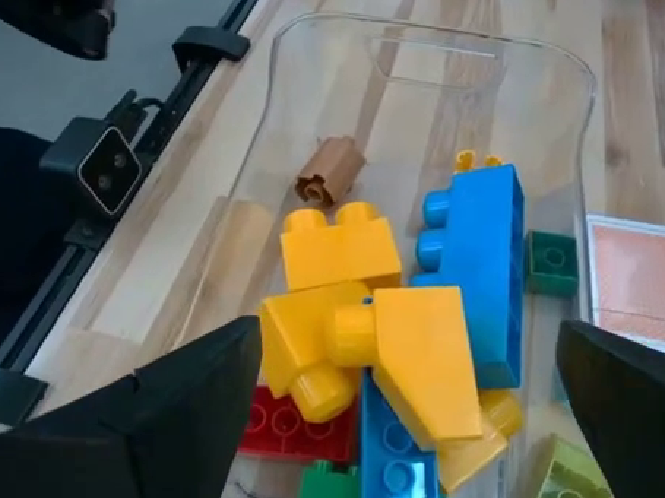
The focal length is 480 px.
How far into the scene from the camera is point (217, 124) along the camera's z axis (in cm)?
37.3

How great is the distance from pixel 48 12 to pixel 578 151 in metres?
0.341

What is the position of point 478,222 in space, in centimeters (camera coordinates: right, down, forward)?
(8.3, -1.5, 26.5)

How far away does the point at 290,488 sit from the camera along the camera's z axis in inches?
9.32

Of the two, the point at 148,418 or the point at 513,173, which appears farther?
the point at 513,173

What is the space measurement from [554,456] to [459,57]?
0.332 m

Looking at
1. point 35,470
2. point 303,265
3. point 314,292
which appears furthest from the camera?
point 303,265

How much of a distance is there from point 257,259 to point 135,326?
8.2 centimetres

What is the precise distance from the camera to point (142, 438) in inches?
2.45

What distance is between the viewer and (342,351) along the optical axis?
199 mm

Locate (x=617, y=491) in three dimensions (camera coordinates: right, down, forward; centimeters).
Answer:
(5.2, 4.4, 8.1)

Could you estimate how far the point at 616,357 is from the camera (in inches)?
3.20

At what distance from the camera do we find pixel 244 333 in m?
0.097

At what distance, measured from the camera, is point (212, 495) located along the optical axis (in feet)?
0.276

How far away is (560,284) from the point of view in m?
0.274

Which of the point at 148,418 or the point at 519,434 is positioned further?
the point at 519,434

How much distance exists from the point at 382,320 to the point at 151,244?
18.5 centimetres
